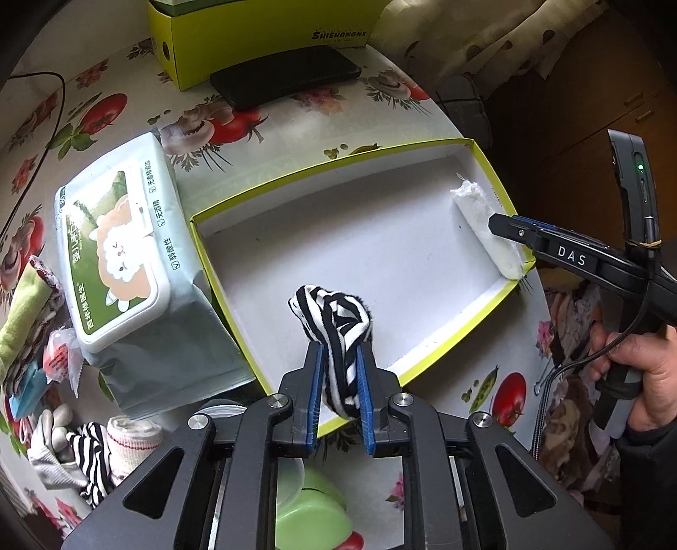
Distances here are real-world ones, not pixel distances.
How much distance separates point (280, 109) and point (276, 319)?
19.5cm

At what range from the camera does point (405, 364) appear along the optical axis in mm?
184

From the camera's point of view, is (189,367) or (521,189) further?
(521,189)

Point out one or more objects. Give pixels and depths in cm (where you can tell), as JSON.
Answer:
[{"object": "towel", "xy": [478, 212], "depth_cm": 20.6}, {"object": "yellow-green carton", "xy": [262, 42]}, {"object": "green container", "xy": [313, 508]}, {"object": "black phone", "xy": [288, 76], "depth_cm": 20.7}, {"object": "black-and-white striped sock", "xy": [334, 317], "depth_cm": 12.6}]

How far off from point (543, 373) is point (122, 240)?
1.432ft

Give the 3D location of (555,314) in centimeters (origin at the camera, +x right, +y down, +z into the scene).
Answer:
(80.3, 11.2, 70.1)

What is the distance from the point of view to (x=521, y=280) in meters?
0.259

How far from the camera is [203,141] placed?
0.180 metres

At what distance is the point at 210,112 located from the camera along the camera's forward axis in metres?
0.186

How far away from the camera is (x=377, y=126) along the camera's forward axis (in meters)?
0.233

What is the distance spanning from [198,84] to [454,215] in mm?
306

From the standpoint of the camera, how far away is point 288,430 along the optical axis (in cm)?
6.9

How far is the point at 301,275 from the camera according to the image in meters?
0.184

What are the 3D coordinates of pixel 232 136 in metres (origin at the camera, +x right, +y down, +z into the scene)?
(-0.092, -0.129, 0.188)

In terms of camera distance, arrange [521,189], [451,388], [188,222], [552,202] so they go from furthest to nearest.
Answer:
1. [521,189]
2. [552,202]
3. [451,388]
4. [188,222]

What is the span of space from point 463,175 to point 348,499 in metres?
0.344

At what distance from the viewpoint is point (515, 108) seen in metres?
0.550

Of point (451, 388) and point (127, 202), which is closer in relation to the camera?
point (127, 202)
